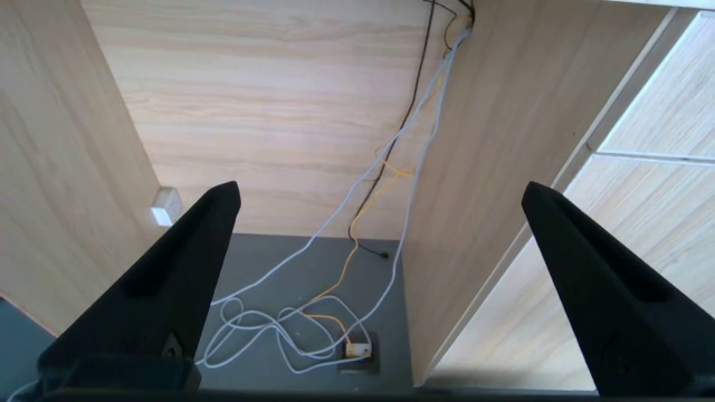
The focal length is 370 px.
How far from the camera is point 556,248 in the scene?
97mm

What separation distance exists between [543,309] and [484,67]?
39.9 centimetres

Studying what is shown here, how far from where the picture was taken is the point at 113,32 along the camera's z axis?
76.4 cm

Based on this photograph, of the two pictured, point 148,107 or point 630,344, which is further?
point 148,107

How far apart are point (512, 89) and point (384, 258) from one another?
73.4cm

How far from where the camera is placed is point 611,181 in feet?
1.214

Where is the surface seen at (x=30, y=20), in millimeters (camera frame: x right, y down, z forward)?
(-532, -314, 630)

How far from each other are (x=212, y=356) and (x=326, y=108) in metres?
0.695

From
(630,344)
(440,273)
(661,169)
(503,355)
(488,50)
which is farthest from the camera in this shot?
(440,273)

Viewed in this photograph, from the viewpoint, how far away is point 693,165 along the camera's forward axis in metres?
0.353

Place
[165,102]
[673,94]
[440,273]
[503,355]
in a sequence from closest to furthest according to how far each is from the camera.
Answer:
[673,94] < [503,355] < [440,273] < [165,102]

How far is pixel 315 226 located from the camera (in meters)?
1.194

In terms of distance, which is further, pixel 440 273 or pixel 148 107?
pixel 148 107

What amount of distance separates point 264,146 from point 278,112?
0.115 metres

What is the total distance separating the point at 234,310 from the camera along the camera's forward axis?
1064 mm

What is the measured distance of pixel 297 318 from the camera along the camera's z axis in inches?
41.84

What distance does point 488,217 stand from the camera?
1.935ft

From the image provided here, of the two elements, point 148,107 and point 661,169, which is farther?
point 148,107

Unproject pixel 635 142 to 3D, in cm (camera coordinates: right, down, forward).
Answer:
(24.1, -6.2, 33.4)

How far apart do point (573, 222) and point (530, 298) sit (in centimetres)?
52.3

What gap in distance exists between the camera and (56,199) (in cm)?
69.3

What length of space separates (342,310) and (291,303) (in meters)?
0.147

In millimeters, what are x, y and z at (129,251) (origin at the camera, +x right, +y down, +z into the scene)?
(-556, 94, 933)
